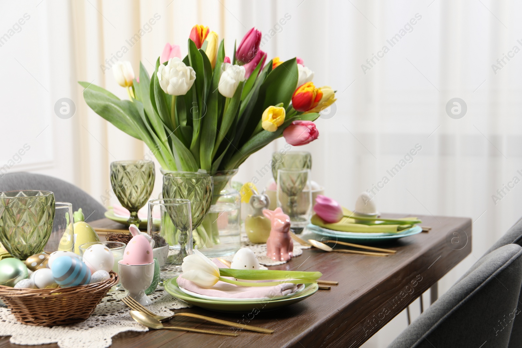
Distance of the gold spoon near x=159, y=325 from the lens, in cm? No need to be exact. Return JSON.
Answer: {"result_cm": 104}
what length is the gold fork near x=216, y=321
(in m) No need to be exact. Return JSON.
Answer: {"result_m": 0.21}
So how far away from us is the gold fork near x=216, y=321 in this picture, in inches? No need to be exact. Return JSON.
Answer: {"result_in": 41}
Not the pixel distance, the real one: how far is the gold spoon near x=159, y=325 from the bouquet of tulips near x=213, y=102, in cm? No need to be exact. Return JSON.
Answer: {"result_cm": 48}
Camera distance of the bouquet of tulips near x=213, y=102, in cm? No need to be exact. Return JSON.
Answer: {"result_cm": 139}
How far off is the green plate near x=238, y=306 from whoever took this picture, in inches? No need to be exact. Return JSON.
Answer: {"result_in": 42}
